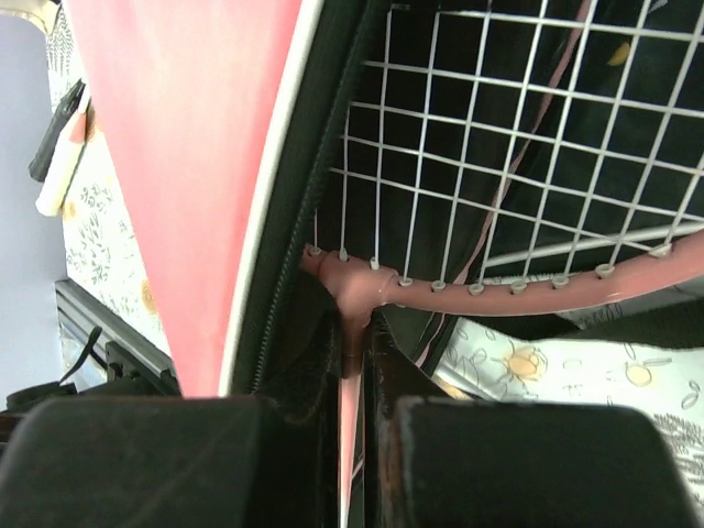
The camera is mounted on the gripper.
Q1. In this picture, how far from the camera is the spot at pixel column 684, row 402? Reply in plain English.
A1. From where the picture was taken, the spot at pixel column 684, row 402 is about 17.0 cm away.

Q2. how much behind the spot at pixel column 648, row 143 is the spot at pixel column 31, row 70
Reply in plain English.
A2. Behind the spot at pixel column 648, row 143, at a greater camera distance, sits the spot at pixel column 31, row 70, by 41.4 cm.

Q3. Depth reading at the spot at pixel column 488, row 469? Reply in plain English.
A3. The distance between the camera and the spot at pixel column 488, row 469 comes out to 3.0 cm.

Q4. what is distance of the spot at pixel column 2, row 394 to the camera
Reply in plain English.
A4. The depth of the spot at pixel column 2, row 394 is 66.1 cm.

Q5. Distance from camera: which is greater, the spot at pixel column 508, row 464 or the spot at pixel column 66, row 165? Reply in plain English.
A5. Between the spot at pixel column 508, row 464 and the spot at pixel column 66, row 165, the object deeper in the scene is the spot at pixel column 66, row 165.

